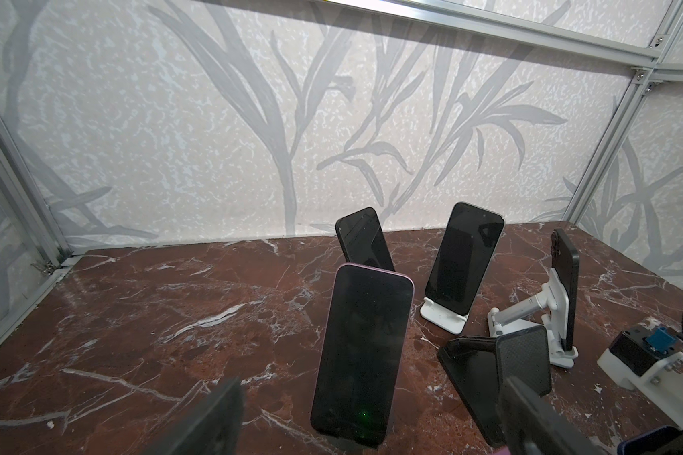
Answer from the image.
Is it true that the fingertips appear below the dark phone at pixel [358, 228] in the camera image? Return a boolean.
True.
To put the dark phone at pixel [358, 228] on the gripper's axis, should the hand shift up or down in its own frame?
Down.
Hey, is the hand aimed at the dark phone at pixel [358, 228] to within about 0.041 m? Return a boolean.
False
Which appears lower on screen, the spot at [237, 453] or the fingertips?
The spot at [237, 453].
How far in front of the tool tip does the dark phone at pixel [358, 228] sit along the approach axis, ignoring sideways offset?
Roughly 0.242 m.
